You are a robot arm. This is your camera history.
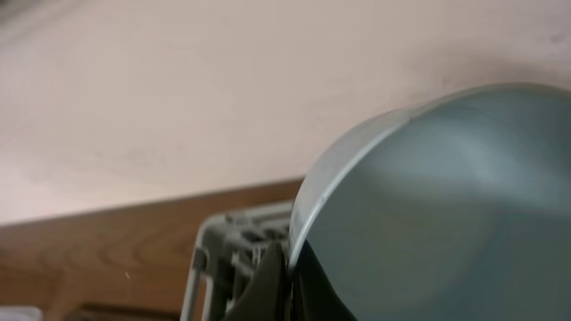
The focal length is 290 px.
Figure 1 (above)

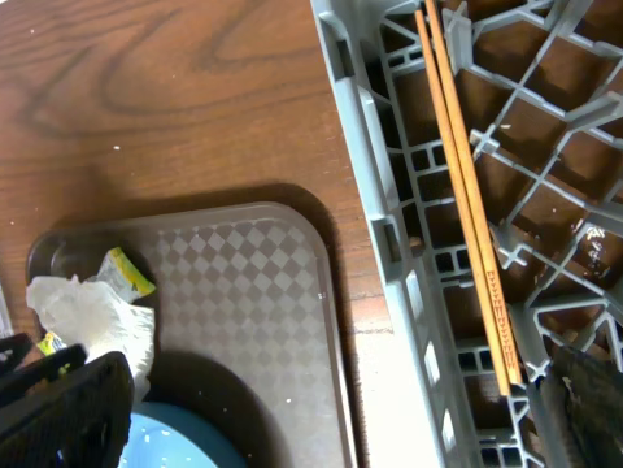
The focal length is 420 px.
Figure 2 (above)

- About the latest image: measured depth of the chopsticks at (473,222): 246 mm
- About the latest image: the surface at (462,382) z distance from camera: 269 mm
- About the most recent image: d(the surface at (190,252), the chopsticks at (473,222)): 223 mm
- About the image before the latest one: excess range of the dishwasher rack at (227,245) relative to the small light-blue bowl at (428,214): 280 mm
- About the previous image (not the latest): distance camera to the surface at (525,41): 278 mm
